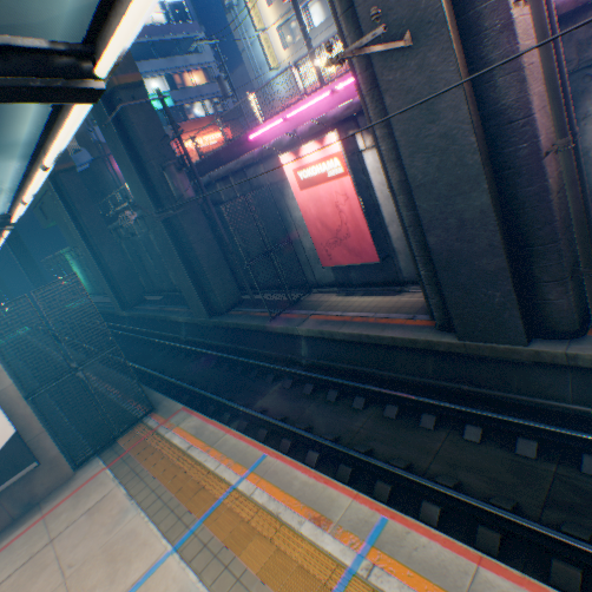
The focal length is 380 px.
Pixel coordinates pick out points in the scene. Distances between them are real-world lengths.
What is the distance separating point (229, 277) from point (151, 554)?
12.8 meters

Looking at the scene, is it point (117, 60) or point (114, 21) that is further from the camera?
point (117, 60)

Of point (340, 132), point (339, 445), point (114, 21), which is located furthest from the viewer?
point (340, 132)

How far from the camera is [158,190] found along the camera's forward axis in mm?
16486

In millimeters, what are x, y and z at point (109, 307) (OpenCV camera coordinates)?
(-16590, 891, 33110)

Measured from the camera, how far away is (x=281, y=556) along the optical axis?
6.07 metres

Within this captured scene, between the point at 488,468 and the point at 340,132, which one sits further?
the point at 340,132

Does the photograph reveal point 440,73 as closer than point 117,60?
No

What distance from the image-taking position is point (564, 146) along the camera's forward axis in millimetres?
6619

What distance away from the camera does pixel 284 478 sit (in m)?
7.49

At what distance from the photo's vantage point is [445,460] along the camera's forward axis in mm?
8001

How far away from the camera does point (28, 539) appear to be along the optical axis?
8665 millimetres

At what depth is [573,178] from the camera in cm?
680

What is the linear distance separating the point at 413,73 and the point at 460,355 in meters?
6.47

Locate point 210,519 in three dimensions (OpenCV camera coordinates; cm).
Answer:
(-160, 411, 724)

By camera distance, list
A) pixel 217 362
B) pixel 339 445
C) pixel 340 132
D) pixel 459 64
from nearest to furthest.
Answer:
pixel 459 64, pixel 339 445, pixel 340 132, pixel 217 362

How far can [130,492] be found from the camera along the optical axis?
885 centimetres

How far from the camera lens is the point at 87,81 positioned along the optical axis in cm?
256

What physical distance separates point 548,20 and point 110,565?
12348 mm

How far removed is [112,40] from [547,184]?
7441 millimetres

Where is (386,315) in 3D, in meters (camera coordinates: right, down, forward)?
(2.78, 0.56, 11.87)

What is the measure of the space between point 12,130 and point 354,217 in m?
24.0

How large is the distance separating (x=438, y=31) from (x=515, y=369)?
7.01 metres
